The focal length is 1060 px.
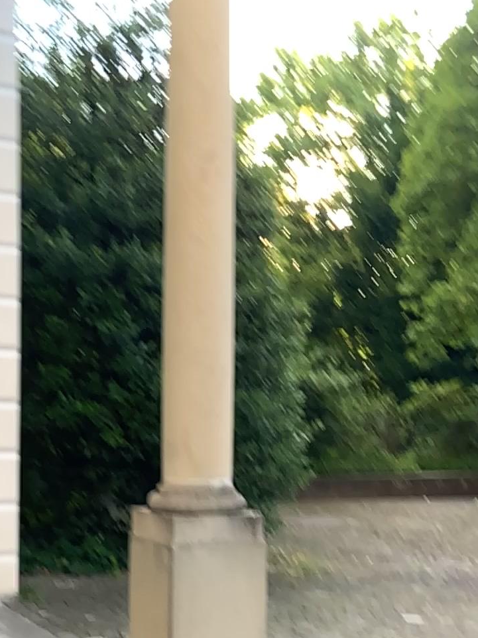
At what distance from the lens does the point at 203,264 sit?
414 cm

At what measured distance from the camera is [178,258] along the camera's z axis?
4094 mm

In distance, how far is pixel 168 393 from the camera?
409 cm

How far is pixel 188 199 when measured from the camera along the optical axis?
4126 millimetres

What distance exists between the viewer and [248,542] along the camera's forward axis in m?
4.24

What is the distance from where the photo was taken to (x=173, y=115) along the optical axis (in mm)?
4141

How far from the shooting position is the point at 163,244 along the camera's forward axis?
4.11 meters

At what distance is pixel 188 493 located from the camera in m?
4.07

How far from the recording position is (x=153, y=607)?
3958 millimetres
